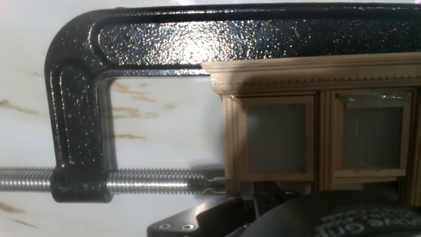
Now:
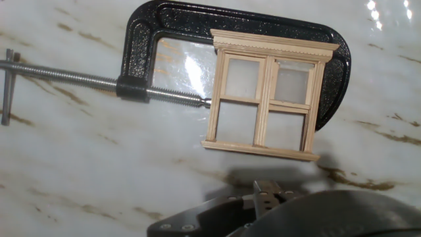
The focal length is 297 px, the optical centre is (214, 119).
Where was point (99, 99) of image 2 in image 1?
[37, 200]
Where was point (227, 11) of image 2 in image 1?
[229, 11]
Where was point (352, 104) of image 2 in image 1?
out of view
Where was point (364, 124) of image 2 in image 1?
out of view
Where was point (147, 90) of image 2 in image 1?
[107, 184]
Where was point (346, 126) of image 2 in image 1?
out of view
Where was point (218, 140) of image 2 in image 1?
out of view
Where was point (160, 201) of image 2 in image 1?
out of view
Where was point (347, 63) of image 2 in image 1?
out of view
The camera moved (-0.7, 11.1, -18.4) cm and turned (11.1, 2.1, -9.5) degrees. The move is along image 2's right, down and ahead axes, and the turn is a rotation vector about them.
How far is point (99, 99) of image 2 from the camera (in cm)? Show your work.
Same point in image 1: (37, 200)
Lens distortion: small
Without the rotation = (37, 200) rotated by (-11.1, -2.1, 9.5) degrees = (-8, 233)
Parallax in y = 233 - 99 = 134 px
Pixels from centre = 233 - 119 = 114 px
Depth = (focal length * move down - pixels from centre * move ahead) / parallax = (297 * 11.1 - 114 * (-18.4)) / 134 = (3296.7 - (-2097.6)) / 134 = 5394.3 / 134 = 40.3 cm
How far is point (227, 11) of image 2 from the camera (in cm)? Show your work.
Same point in image 1: (229, 11)
Lens distortion: small
Without the rotation = (229, 11) rotated by (-11.1, -2.1, 9.5) degrees = (230, 75)
Parallax in y = 75 - 11 = 64 px
Pixels from centre = 75 - 119 = -44 px
Depth = (focal length * move down - pixels from centre * move ahead) / parallax = (297 * 11.1 - (-44) * (-18.4)) / 64 = (3296.7 - 809.6) / 64 = 2487.1 / 64 = 38.9 cm
